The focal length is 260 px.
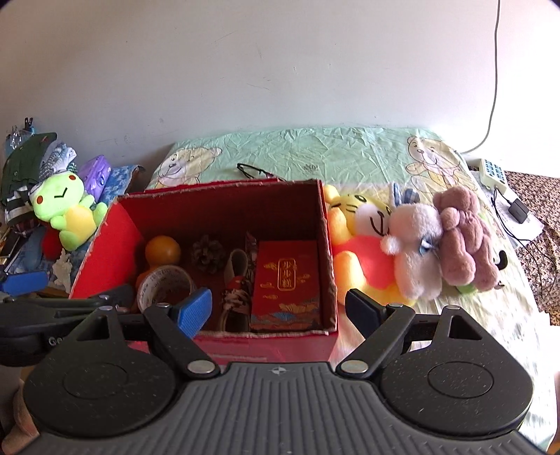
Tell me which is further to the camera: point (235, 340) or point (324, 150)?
point (324, 150)

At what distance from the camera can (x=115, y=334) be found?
0.207 ft

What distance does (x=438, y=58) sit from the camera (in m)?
0.459

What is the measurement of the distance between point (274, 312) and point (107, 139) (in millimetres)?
725

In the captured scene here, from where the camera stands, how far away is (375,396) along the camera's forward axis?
0.045 metres

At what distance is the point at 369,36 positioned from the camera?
44.7cm

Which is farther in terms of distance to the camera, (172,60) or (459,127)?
(459,127)

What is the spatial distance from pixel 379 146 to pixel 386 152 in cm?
2.8

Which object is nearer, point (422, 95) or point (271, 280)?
point (271, 280)

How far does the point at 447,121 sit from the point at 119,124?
0.935 metres

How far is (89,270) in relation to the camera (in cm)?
24.6

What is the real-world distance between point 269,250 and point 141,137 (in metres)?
0.568

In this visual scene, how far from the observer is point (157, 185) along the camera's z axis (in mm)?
526

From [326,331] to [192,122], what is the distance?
0.623 metres

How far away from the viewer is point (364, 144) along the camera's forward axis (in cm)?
56.7

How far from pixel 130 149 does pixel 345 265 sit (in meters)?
0.714

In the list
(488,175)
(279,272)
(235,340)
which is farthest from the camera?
(488,175)

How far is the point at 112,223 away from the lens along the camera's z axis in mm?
303

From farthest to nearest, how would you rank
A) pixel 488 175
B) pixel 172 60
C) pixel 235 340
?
pixel 488 175, pixel 172 60, pixel 235 340

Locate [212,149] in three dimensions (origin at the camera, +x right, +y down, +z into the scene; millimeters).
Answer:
(-170, -192, 600)

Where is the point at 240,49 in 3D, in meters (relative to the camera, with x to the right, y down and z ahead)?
(-0.093, -0.402, 0.483)

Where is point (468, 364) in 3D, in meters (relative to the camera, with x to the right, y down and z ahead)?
(0.048, 0.035, 0.048)

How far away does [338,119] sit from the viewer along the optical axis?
2.028 feet
